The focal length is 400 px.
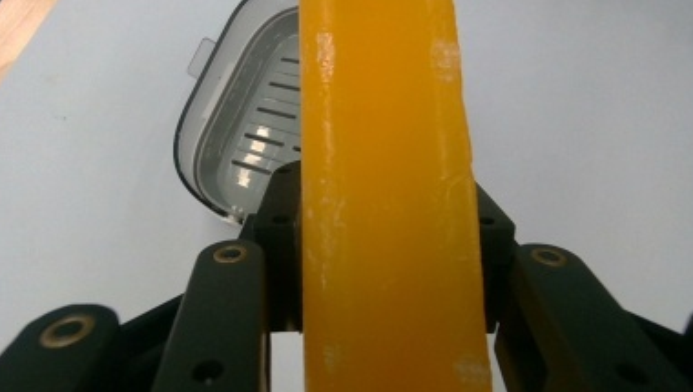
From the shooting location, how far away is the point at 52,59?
264mm

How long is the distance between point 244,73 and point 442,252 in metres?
0.177

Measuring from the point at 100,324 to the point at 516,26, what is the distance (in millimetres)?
279

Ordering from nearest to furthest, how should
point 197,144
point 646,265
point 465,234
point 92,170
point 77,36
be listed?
point 465,234, point 197,144, point 646,265, point 92,170, point 77,36

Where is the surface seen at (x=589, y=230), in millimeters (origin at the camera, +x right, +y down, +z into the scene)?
(139, 20, 226)

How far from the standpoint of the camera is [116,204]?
238mm

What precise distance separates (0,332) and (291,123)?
20.5cm

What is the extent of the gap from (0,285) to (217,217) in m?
0.133

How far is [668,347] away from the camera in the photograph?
6.6cm

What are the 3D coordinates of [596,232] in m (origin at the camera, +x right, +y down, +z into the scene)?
(0.143, 0.021, 0.225)

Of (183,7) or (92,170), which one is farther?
(183,7)

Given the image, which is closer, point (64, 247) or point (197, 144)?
point (197, 144)

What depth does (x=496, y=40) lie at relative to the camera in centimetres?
25.6

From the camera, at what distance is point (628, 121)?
0.791 feet

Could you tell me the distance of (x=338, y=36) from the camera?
8.1 centimetres

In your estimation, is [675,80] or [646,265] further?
[675,80]

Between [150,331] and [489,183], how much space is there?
0.206 m

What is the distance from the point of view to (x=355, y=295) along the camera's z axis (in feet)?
0.232

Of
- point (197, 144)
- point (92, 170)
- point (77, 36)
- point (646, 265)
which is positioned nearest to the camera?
point (197, 144)

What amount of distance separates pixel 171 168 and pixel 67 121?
0.260 feet

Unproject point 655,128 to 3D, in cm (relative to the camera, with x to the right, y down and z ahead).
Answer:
(18.6, -4.1, 24.0)

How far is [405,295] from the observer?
0.071 meters

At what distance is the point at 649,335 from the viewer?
2.64 inches
